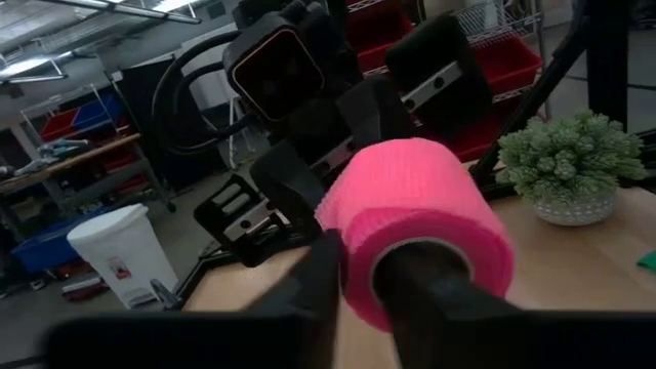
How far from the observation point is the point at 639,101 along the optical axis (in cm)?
239.5

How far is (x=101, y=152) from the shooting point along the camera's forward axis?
320.8 centimetres

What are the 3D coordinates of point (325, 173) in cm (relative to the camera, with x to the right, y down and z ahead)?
(-0.3, -0.8, 19.6)

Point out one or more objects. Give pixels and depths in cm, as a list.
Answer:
- pink tape roll (354, 267): 9.3 cm

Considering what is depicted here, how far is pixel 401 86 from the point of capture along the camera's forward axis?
192mm

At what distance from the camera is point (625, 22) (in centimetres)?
42.2

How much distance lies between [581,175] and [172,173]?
4.418 meters

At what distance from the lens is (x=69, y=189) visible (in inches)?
126.17

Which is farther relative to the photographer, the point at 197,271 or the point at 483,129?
the point at 483,129

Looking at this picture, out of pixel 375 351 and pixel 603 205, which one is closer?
pixel 375 351

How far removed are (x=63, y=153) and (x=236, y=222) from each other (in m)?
4.024

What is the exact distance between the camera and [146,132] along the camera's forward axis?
3.978 meters

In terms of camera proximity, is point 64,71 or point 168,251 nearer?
point 168,251

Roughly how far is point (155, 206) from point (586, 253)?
439.7 cm

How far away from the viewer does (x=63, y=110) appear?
4.012 m

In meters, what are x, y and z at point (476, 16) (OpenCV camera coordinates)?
(0.884, -1.032, 1.989)

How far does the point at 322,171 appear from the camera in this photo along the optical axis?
0.195m

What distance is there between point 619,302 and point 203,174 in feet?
15.151
